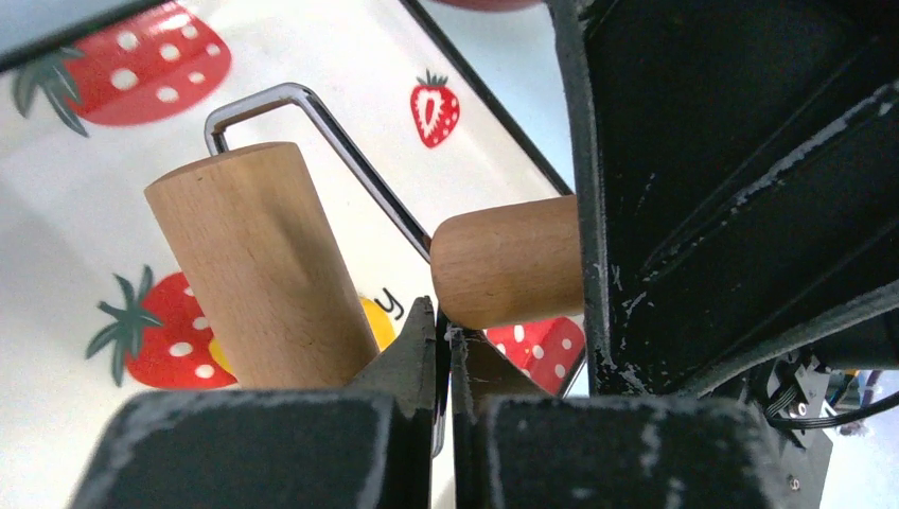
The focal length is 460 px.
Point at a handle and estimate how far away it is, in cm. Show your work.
Pixel: (504, 248)
Edge pixels: (499, 207), (517, 323)
Apparent size = sqrt((517 - 499)^2 + (323 - 207)^2) = 117 px
Actual size ≈ 2.7 cm
Distance = focal length * actual size / apparent size = 460 * 2.7 / 117 = 10.6 cm
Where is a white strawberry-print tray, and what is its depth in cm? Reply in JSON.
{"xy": [107, 105], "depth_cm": 18.3}
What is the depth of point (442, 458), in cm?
10.5
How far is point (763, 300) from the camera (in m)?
0.074
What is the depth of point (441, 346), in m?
0.109
